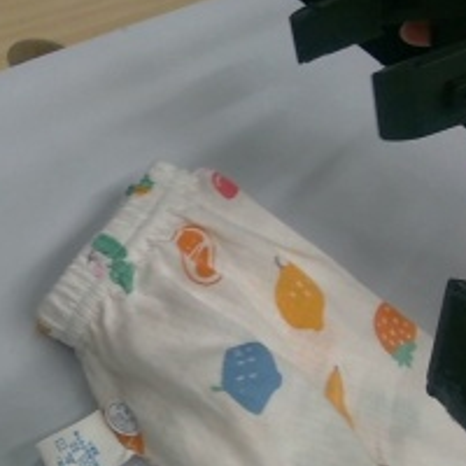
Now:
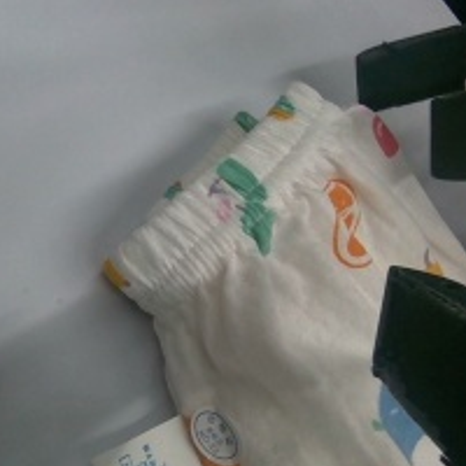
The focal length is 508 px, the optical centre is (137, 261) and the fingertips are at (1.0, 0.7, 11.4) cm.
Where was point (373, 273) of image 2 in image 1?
[225, 286]
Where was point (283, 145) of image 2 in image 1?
[141, 214]
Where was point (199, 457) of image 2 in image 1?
[114, 434]
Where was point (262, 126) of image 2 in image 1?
[128, 203]
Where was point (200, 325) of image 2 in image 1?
[97, 347]
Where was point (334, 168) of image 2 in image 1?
[182, 220]
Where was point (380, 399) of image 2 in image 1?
[224, 372]
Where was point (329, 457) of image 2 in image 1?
[194, 416]
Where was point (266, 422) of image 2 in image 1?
[151, 402]
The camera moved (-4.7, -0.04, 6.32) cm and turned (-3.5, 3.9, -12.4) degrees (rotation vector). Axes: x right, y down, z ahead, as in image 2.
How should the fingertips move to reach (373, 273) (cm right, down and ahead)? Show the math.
Match in image 1: (225, 286)
Lens distortion: small
Without the rotation = (225, 286) rotated by (3.5, -3.9, 12.4) degrees = (186, 269)
Disparity in x = 186 - 373 = -187 px
Pixels from centre = 186 - 137 = 49 px
Depth = (focal length · move right - pixels from centre · move ahead) / disparity = (508 · (-4.7) - 49 · 6.32) / (-187) = (-2387.6 - 309.68) / (-187) = -2697.28 / (-187) = 14.4 cm
Right of the camera = (x - centre x) · depth / focal length = (373 - 137) · 14.4 / 508 = 6.7 cm
Down from the camera = (y - centre y) · depth / focal length = (273 - 261) · 14.4 / 508 = 0.3 cm
From the fingertips = (right, down, depth) - fingertips = (6.7, 0.3, 14.4) - (1.0, 0.7, 11.4) = (5.7, -0.4, 3.0) cm
Between the fingers? no
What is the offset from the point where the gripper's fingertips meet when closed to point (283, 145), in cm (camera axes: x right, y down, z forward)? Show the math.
Match in image 1: (141, 214)
Lens distortion: small
Without the rotation = (141, 214) rotated by (3.5, -3.9, 12.4) degrees = (120, 181)
Disparity in x = 120 - 283 = -163 px
Pixels from centre = 120 - 137 = -17 px
Depth = (focal length · move right - pixels from centre · move ahead) / disparity = (508 · (-4.7) - (-17) · 6.32) / (-163) = (-2387.6 - (-107.44)) / (-163) = -2280.16 / (-163) = 14.0 cm
Right of the camera = (x - centre x) · depth / focal length = (283 - 137) · 14.0 / 508 = 4.0 cm
Down from the camera = (y - centre y) · depth / focal length = (145 - 261) · 14.0 / 508 = -3.2 cm
From the fingertips = (right, down, depth) - fingertips = (4.0, -3.2, 14.0) - (1.0, 0.7, 11.4) = (3.0, -3.9, 2.6) cm
Between the fingers? no
